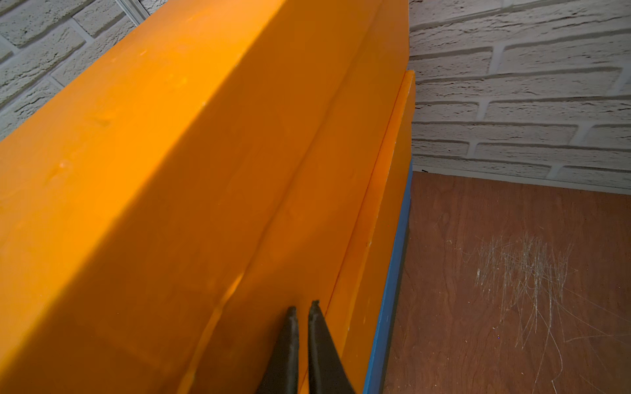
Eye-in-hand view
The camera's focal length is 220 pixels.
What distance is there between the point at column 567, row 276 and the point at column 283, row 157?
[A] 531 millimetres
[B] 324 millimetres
A
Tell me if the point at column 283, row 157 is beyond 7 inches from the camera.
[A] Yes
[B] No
B
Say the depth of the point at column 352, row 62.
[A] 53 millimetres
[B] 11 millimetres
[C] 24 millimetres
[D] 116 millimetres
D
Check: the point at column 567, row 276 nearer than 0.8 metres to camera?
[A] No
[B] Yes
B
